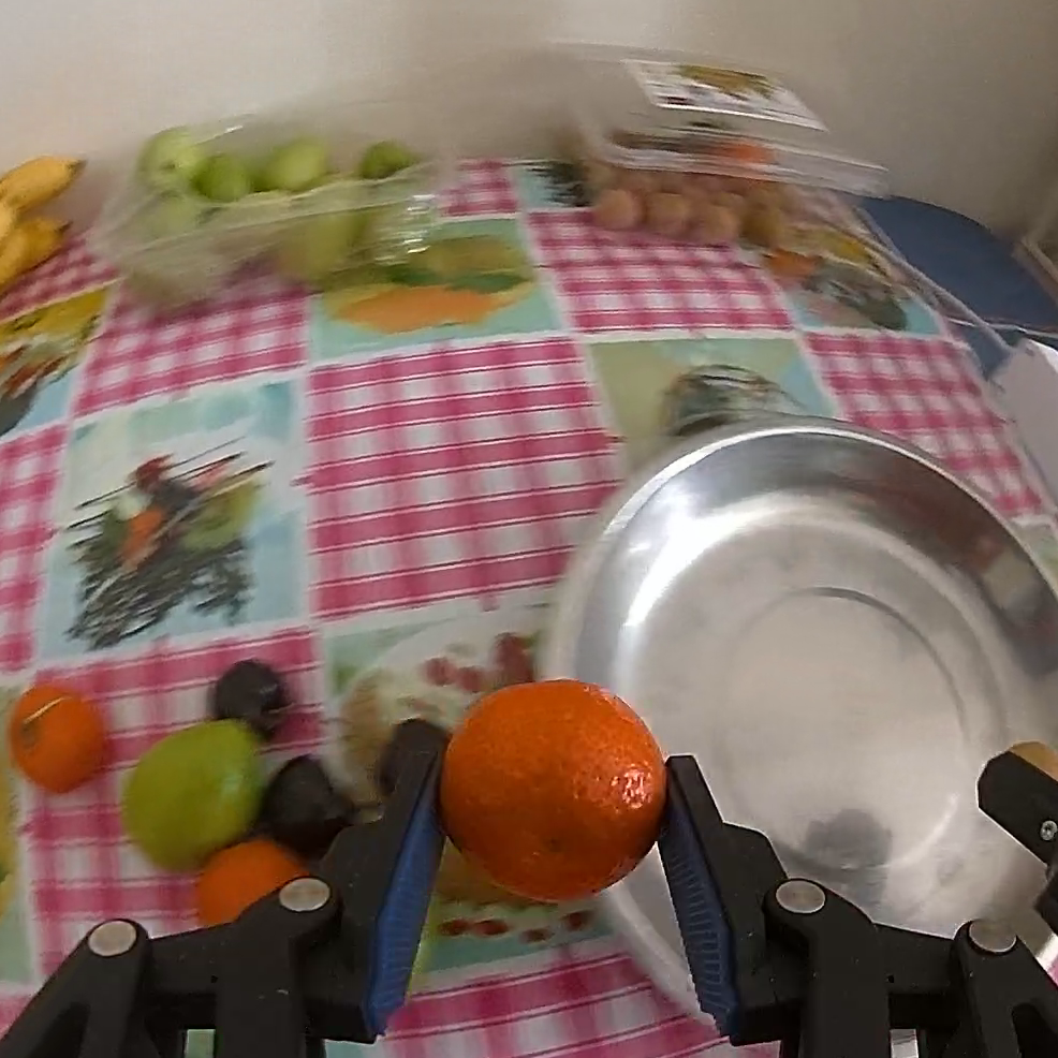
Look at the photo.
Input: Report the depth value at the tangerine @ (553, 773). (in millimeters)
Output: The tangerine @ (553, 773) is at a depth of 99 mm.
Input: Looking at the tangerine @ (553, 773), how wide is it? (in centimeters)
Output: A gripper closing on the tangerine @ (553, 773) needs an opening of about 3.7 cm.
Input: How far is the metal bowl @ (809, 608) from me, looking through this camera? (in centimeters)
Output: The range from the camera to the metal bowl @ (809, 608) is 23.9 cm.
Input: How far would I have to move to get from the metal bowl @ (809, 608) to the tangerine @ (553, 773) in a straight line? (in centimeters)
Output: The distance from the metal bowl @ (809, 608) to the tangerine @ (553, 773) is 17.4 cm.
